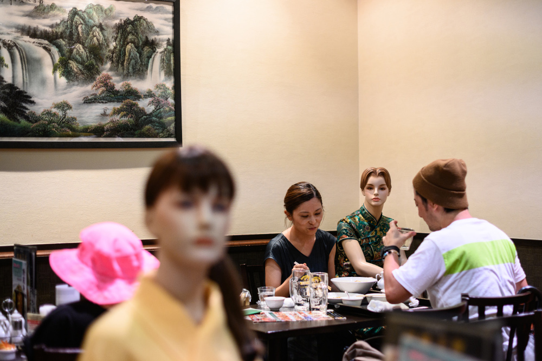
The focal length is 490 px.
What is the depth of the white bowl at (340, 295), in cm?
246.8
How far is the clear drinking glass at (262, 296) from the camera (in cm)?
248.4
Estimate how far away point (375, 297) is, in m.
2.36
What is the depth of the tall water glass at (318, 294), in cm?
230.9
